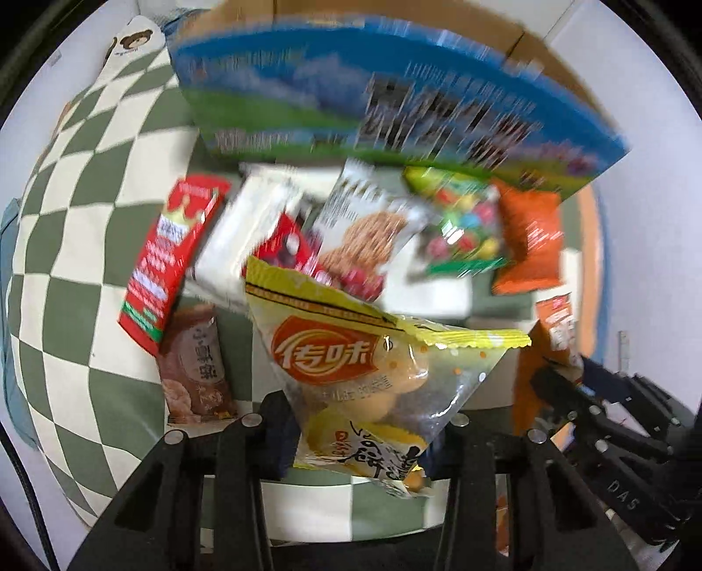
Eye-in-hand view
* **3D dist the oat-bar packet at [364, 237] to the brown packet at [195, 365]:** 139 mm
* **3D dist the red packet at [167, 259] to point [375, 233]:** 144 mm
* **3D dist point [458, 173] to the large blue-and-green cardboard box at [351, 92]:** 109 mm
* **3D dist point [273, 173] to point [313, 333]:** 143 mm
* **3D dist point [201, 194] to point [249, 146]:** 49 mm
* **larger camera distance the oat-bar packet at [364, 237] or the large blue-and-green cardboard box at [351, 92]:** The oat-bar packet
